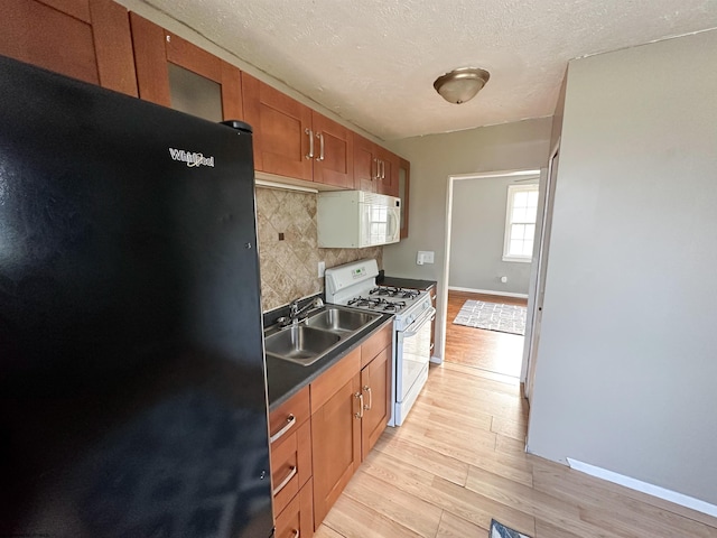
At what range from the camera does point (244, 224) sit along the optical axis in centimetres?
73

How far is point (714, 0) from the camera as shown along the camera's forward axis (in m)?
1.11

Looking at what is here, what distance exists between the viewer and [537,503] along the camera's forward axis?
63.6 inches

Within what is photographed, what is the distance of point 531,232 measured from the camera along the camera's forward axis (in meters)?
5.46

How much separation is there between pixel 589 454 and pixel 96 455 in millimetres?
2434

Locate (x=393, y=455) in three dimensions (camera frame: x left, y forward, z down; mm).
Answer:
(-238, 1948, 1256)

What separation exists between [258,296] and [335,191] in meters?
1.51

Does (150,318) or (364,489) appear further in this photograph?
(364,489)

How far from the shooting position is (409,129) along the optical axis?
2715 mm

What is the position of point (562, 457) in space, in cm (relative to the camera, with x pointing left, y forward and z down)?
(-132, 187, 122)

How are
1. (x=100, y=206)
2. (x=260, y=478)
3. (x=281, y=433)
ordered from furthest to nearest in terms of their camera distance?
(x=281, y=433), (x=260, y=478), (x=100, y=206)

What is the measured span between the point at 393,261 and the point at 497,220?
3428 mm

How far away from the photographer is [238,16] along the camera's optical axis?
121 cm

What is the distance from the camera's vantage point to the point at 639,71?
144 cm

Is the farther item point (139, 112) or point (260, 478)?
point (260, 478)

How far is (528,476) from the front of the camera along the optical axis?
178 cm

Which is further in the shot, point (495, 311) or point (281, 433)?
point (495, 311)

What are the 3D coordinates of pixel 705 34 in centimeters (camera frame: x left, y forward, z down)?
(-157, 131, -106)

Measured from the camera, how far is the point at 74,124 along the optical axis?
444 mm

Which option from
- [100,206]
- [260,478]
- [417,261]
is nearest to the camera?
[100,206]

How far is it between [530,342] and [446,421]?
1.06 m

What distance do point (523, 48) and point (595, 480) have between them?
2.48 metres

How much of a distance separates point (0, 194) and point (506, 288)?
20.8 feet
